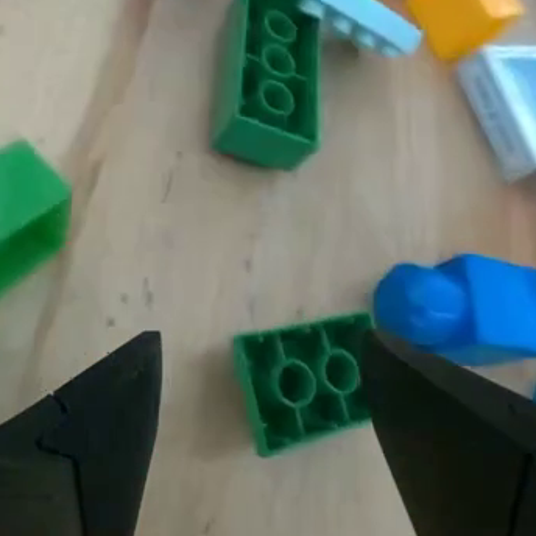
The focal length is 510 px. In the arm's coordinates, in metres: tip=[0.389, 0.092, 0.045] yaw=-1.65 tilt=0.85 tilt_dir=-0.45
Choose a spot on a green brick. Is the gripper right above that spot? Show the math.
Green brick: pixel (299, 359)
Spot straight below the gripper: (187, 385)
Error right in the image ≈ 0.028 m
Error up in the image ≈ 0.006 m
Image right, in the arm's axes = (cos(yaw), sin(yaw)) = (cos(-1.65), sin(-1.65)) = (-0.079, -0.997)
Image up, in the arm's axes = (-sin(yaw), cos(yaw)) = (0.997, -0.079)
Move = error right × image right + error up × image up = 0.028 × (-0.079, -0.997) + 0.006 × (0.997, -0.079) = (0.004, -0.028) m
New position = tip + move = (0.389, 0.092) + (0.004, -0.028) = (0.393, 0.064) m
Length of the move = √(0.004² + (-0.028)²) = 0.028 m
Lined up (within 0.02 m)? 0.028 ≥ 0.02, so no
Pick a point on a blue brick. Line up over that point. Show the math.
Blue brick: pixel (466, 306)
Spot straight below the gripper: (187, 385)
Error right in the image ≈ 0.086 m
Error up in the image ≈ 0.027 m
Image right, in the arm's axes = (cos(yaw), sin(yaw)) = (cos(-1.65), sin(-1.65)) = (-0.079, -0.997)
Image up, in the arm's axes = (-sin(yaw), cos(yaw)) = (0.997, -0.079)
Move = error right × image right + error up × image up = 0.086 × (-0.079, -0.997) + 0.027 × (0.997, -0.079) = (0.020, -0.088) m
New position = tip + move = (0.389, 0.092) + (0.020, -0.088) = (0.409, 0.004) m
Length of the move = √(0.020² + (-0.088)²) = 0.090 m
Lined up to begin with (within 0.02 m)? 0.090 ≥ 0.02, so no
